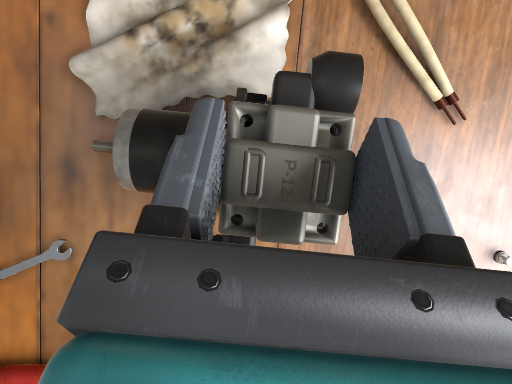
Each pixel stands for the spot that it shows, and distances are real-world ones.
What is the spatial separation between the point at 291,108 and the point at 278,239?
0.175ft

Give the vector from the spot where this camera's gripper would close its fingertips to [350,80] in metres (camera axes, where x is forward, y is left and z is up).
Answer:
(0.022, -0.031, 0.035)

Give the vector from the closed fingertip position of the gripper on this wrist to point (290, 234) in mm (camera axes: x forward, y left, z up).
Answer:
(2, 0, -36)

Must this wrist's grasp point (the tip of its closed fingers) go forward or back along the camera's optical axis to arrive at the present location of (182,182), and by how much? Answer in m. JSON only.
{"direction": "back", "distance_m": 0.043}

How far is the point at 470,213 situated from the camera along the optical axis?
25.4 cm

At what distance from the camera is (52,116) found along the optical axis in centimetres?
23.9

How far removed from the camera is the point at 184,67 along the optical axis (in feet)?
0.75

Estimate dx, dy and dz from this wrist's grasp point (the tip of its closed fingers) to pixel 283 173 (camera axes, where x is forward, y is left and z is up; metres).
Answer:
(-0.004, 0.003, -0.011)

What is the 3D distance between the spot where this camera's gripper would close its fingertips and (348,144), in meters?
0.03

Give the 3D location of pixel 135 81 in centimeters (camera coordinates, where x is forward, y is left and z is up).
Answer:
(23.5, 8.9, 8.2)

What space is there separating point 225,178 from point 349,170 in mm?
49

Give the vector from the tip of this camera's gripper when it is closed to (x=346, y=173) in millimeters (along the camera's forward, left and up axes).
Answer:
(-3, -22, -11)

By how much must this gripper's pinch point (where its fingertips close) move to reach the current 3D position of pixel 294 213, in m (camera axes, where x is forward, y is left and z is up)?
(0.001, -0.002, -0.028)

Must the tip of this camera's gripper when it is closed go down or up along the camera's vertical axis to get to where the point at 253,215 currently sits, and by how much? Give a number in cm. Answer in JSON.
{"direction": "down", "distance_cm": 2.9}

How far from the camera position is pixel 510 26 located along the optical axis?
234 mm

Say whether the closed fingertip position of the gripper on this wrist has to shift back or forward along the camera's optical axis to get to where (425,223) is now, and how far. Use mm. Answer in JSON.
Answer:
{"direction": "back", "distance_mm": 45}

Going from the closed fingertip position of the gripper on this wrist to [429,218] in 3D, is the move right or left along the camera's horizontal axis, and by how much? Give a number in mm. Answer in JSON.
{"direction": "right", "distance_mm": 33}

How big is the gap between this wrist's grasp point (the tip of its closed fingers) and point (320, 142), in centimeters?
1.4

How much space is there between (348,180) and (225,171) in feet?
0.16

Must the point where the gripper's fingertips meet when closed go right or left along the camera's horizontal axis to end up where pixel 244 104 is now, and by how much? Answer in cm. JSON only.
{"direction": "left", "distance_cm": 1.9}
